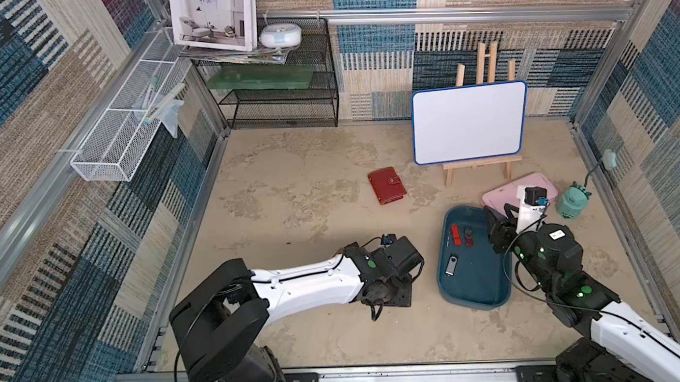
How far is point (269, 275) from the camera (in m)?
0.490
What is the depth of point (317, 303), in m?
0.539
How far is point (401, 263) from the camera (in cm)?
67.5
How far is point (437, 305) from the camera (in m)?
0.858
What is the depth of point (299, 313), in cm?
52.1
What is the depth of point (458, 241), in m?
0.958
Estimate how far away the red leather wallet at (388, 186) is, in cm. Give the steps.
Edges: (379, 169), (397, 203)
Real size ≈ 11.6 cm
Size in pixels = √((397 - 379)² + (203 - 169)²) = 38 px
Focal length ≈ 370 px
Distance from the camera = focal length × real size / size in pixels = 370 × 11.6 / 38 = 112.9 cm
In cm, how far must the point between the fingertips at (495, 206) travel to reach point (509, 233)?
10.7
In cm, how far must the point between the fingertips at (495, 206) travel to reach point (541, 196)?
14.3
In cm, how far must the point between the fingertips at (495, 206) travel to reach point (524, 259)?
14.9
